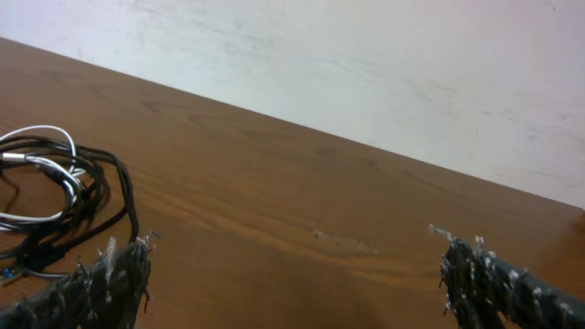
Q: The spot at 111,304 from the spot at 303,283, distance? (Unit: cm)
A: 23.5 centimeters.
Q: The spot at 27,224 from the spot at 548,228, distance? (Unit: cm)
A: 71.9 centimeters.
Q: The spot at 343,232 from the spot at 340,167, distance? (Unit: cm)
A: 16.1 centimeters.
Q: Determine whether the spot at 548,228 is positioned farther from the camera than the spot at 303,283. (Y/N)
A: Y.
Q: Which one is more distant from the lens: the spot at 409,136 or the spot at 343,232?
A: The spot at 409,136.
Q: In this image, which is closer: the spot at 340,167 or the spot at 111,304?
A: The spot at 111,304.
